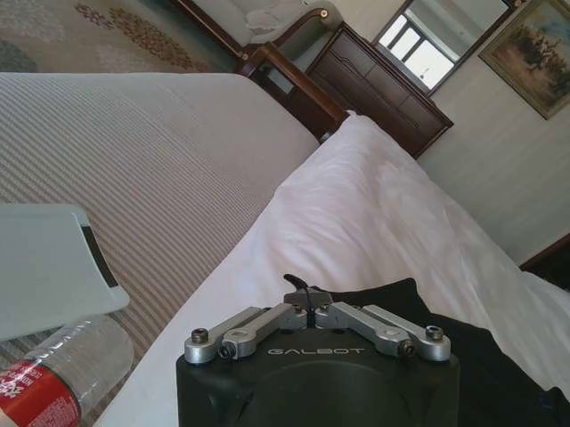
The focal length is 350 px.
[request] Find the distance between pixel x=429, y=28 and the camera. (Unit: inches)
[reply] Roughly 113.1 in
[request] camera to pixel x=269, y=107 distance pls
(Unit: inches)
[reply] Roughly 50.3 in
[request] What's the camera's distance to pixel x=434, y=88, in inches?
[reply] Roughly 118.8 in
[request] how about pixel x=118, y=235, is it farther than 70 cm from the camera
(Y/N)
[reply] N
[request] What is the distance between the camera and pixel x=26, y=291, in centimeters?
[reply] Roughly 30.9 cm
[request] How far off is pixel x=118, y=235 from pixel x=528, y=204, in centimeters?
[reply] Roughly 365.7 cm
